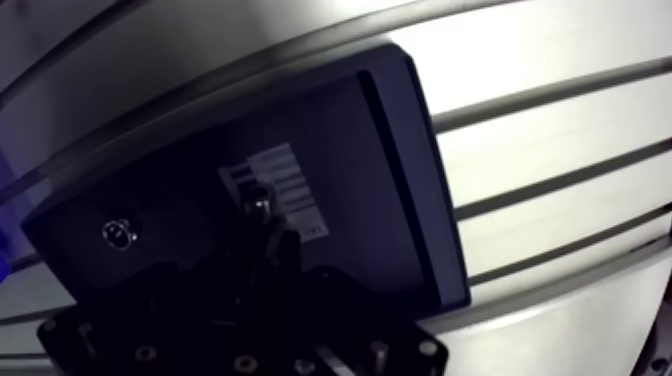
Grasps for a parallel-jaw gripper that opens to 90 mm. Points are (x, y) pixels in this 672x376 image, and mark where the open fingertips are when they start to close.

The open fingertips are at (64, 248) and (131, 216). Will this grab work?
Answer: No

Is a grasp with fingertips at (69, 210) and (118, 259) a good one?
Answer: No

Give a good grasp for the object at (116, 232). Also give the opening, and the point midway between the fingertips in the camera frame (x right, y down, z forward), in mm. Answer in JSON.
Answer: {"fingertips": [[98, 201], [153, 250]], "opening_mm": 40, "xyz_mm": [-109, 15, 181]}

